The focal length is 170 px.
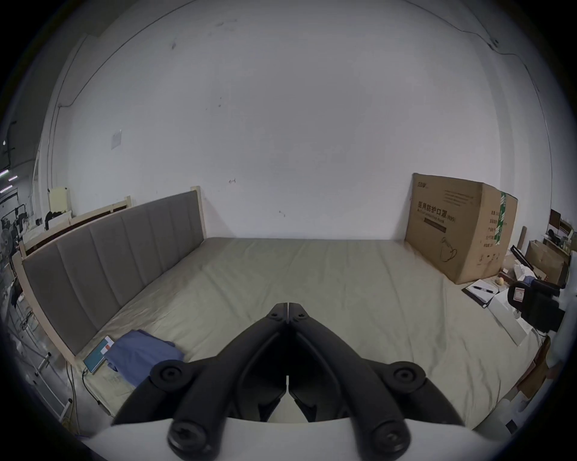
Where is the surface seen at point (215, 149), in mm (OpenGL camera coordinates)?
(-491, 546, -1011)

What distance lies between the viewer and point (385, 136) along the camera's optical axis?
2.943 feet

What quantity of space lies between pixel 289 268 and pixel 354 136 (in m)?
0.884

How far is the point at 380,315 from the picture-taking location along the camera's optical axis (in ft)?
1.549

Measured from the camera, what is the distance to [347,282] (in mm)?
663

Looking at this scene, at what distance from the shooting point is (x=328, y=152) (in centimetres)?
97.6

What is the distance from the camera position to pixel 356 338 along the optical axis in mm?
400

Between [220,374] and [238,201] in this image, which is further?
[238,201]

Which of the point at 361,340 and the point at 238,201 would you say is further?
the point at 238,201

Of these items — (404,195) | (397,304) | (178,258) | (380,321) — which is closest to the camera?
(380,321)

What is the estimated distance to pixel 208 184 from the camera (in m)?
1.091

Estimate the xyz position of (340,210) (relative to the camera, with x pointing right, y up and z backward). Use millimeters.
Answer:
(344, 135, -1085)

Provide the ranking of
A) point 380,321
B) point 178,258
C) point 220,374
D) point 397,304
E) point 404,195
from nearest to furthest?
point 220,374, point 380,321, point 397,304, point 178,258, point 404,195

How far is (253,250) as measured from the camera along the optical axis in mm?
969

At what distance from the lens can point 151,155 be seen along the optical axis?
101.6cm

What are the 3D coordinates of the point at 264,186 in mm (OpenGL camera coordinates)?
(-158, 287, -1077)

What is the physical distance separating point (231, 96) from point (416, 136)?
1298mm

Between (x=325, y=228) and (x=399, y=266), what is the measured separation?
53.7 centimetres

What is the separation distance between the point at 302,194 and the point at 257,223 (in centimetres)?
36.1

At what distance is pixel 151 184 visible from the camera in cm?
110.0

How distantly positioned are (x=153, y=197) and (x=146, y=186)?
12.4 centimetres

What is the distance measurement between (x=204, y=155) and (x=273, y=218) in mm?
657
